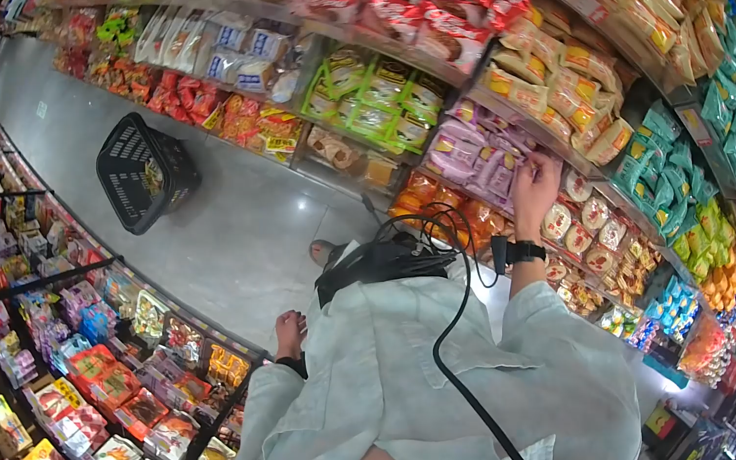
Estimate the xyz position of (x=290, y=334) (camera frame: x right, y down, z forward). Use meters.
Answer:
(-0.172, 0.234, 0.626)

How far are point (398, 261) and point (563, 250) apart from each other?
45.5 centimetres

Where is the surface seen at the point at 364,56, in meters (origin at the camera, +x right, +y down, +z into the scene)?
(-0.004, -0.358, 0.548)

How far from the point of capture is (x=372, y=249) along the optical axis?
0.543 m

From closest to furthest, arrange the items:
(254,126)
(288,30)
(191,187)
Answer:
1. (288,30)
2. (254,126)
3. (191,187)

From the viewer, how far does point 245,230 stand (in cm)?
146.9

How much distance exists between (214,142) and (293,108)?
105.9 cm

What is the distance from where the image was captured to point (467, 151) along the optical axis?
0.579 m

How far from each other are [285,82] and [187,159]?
113.2 cm

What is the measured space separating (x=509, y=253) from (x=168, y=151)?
4.732 feet

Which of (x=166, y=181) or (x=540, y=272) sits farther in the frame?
(x=166, y=181)

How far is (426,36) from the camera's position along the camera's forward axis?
1.178 ft

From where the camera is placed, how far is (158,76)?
29.93 inches

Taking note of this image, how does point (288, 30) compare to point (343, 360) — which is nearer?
point (343, 360)

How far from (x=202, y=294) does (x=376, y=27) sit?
1.614 m

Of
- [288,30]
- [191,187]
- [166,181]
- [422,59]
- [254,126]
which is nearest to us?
[422,59]

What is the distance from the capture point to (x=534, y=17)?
30.4cm

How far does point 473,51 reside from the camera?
0.358 m

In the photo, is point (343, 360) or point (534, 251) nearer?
point (343, 360)

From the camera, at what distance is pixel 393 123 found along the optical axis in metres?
0.585

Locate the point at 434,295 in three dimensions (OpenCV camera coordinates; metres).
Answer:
(0.104, 0.101, 0.453)

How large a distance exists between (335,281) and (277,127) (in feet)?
1.660

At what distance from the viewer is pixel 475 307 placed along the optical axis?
42.9 cm
